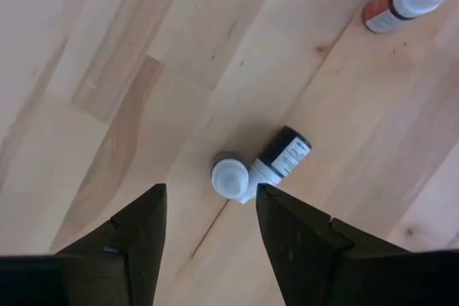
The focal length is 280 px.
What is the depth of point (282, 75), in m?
0.155
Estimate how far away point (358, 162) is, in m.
0.160
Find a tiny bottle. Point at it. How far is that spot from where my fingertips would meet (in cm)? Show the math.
Where the fingertips would meet: pixel (216, 198), depth ≈ 10.9 cm
Tiny bottle: pixel (287, 149), depth ≈ 14.2 cm
Ahead = object depth − fingertip depth = 14.2 − 10.9 = 3.3 cm
Right of the fingertips ≈ 4.0 cm
Down from the fingertips ≈ -2.0 cm
Distance = √(ahead² + right² + down²) = √(3.3² + 4.0² + (-2.0)²) = 5.6 cm
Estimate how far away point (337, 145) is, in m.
0.159
